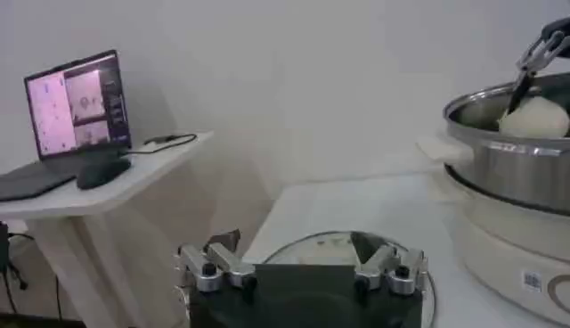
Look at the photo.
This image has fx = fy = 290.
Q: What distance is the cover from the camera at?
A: about 20.3 in
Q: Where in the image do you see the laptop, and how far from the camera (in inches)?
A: (76, 116), 33.3 in
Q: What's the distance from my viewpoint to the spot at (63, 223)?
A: about 49.0 in
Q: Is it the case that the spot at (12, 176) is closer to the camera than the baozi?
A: no
